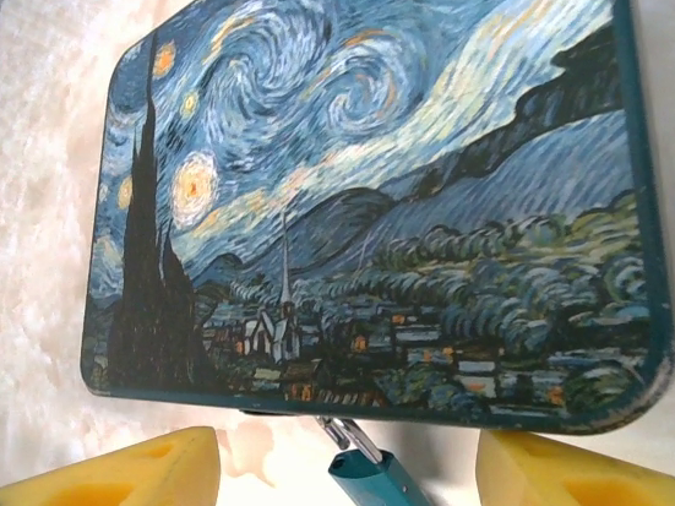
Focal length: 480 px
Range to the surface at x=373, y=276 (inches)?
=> 3.8 in
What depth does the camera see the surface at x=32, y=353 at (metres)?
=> 0.373 m
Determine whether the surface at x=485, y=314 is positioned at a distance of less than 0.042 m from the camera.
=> nope
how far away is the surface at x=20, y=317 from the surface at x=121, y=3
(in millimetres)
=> 268 mm
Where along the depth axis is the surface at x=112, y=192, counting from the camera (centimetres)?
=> 17.4 cm
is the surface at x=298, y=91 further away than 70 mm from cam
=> yep
